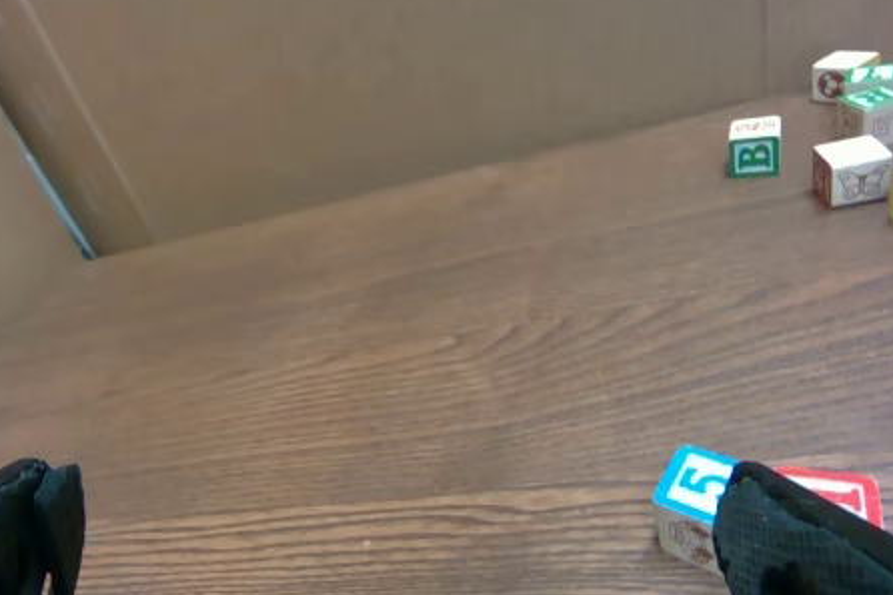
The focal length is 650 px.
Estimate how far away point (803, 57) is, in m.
0.53
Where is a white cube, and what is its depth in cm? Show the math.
Pixel: (853, 159)
Edges: (847, 138), (858, 203)
Size in pixels = sqrt((858 - 847)^2 + (203 - 138)^2) = 66 px
True size: about 4.0 cm
Depth = focal length * true size / size in pixels = 650 * 4.0 / 66 = 39.4 cm
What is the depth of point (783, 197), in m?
0.41
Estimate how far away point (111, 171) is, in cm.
76.7
